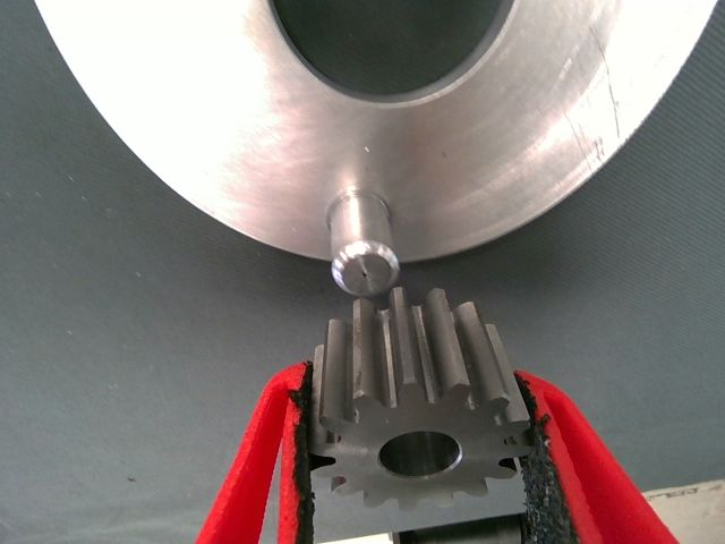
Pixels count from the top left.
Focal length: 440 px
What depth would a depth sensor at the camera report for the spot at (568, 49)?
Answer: 9.4 cm
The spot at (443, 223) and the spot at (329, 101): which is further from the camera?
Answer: the spot at (443, 223)
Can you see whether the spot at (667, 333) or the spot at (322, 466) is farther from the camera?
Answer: the spot at (667, 333)
